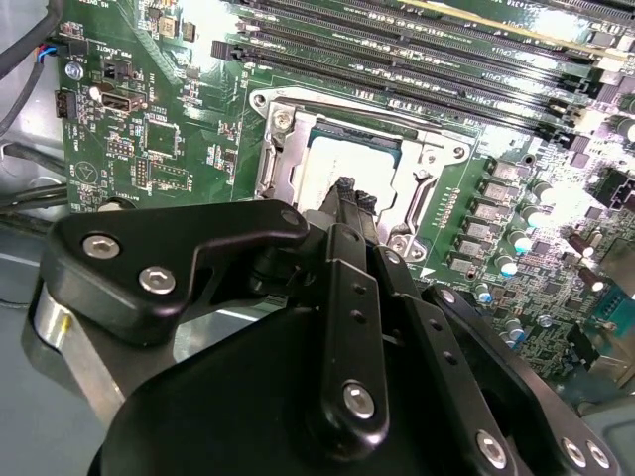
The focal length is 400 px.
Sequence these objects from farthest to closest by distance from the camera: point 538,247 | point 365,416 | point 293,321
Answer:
1. point 538,247
2. point 293,321
3. point 365,416

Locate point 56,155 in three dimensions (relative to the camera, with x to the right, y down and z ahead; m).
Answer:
(-0.147, -0.046, 0.221)

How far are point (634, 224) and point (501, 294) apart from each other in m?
0.07

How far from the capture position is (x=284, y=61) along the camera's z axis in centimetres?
16.9

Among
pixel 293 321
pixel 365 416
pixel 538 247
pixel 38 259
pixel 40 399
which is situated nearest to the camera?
pixel 365 416

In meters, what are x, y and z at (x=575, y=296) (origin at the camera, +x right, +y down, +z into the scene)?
(0.140, 0.032, 0.209)

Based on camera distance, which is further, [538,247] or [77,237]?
[538,247]

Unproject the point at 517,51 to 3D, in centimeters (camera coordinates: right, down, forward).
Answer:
(8.1, -7.5, 15.7)

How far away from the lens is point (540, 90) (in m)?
0.16

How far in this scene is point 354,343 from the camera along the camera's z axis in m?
0.07

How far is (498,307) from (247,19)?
19.1 cm

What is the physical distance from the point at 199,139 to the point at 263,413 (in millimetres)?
156

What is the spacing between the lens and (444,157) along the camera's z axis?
0.18 meters

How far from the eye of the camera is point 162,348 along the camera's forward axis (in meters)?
0.07

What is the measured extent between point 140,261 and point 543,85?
16.9 centimetres

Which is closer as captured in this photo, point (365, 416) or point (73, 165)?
point (365, 416)

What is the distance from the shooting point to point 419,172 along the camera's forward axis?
183mm

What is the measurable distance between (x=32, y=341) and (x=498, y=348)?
10.8cm

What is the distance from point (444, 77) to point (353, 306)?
0.12m

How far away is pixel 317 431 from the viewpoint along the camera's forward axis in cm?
6.0

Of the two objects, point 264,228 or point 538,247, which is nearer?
point 264,228

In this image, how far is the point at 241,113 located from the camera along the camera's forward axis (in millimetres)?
182

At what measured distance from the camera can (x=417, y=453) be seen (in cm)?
6.6
